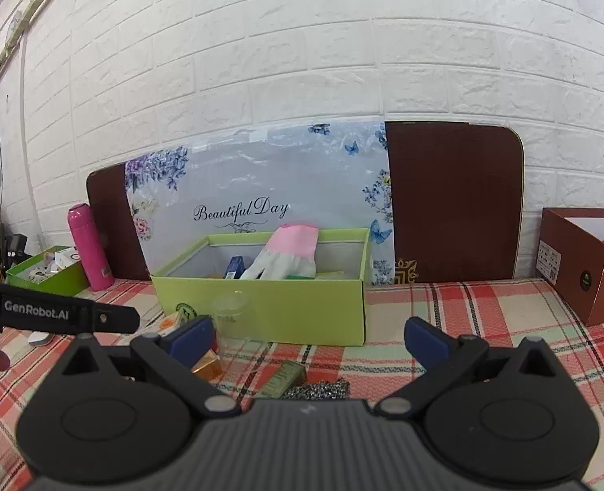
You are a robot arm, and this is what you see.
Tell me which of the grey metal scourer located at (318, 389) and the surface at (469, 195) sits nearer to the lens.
The grey metal scourer located at (318, 389)
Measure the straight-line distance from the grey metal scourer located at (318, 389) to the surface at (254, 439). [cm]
Approximately 20.9 cm
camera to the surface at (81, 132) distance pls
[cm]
Approximately 53.2 cm
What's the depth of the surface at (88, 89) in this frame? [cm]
Approximately 48.8 cm
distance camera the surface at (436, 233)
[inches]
Approximately 16.3 in
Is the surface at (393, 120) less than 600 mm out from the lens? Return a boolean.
True
